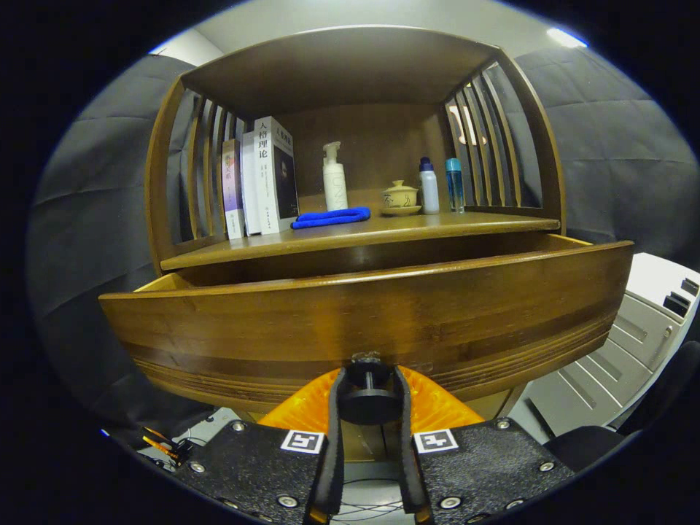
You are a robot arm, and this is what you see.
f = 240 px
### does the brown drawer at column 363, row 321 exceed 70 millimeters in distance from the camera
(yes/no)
Yes

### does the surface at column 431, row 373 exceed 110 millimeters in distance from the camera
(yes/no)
Yes

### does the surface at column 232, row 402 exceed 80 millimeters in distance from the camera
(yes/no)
Yes

